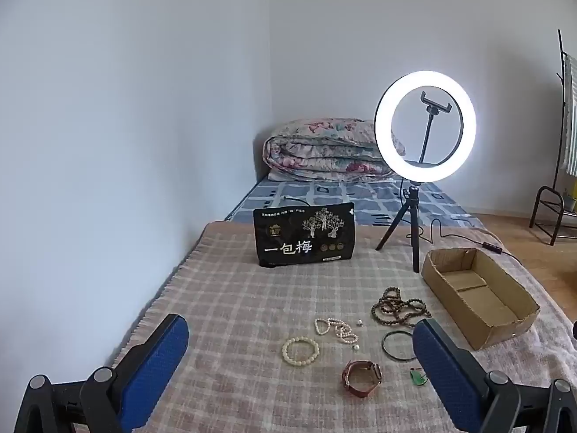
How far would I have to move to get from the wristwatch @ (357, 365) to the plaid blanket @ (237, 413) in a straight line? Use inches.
7.5 inches.
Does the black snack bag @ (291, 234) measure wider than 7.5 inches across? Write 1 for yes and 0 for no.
0
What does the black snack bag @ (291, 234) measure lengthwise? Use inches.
9.2 inches.
